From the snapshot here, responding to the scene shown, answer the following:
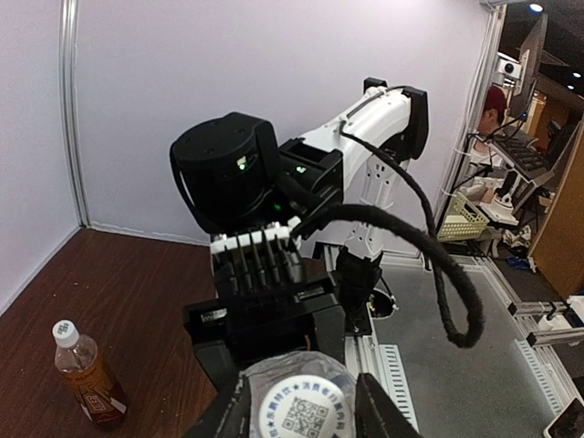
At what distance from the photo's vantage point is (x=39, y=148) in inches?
21.53

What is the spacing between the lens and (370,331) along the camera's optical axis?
1.911 feet

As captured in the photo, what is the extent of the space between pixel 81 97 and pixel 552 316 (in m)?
1.428

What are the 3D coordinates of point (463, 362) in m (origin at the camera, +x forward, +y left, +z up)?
(0.527, -0.334, -0.275)

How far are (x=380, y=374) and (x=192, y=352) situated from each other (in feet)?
1.104

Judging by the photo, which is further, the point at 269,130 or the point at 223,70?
the point at 223,70

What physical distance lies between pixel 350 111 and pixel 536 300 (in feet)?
8.072

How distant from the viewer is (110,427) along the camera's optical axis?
12.93 inches

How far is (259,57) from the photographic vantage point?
595mm

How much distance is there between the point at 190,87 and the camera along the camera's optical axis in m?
0.624

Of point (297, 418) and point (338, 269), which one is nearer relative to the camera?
point (297, 418)

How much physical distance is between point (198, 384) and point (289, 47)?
673 mm

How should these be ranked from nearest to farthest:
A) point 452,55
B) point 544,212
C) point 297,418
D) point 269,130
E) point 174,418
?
point 297,418, point 269,130, point 174,418, point 452,55, point 544,212

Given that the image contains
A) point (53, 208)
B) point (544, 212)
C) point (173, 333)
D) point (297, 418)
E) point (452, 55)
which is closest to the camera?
point (297, 418)

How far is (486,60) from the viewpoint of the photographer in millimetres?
556

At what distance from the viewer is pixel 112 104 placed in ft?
2.077

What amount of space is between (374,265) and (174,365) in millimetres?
400

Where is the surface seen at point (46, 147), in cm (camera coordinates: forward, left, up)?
(57.5, 63.8, 20.3)

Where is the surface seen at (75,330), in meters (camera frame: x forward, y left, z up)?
(0.279, 0.262, -0.120)

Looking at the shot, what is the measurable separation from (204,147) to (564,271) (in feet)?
9.545

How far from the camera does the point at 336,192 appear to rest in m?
0.273

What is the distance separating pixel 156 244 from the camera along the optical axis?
28.96 inches

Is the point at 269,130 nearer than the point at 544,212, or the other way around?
the point at 269,130
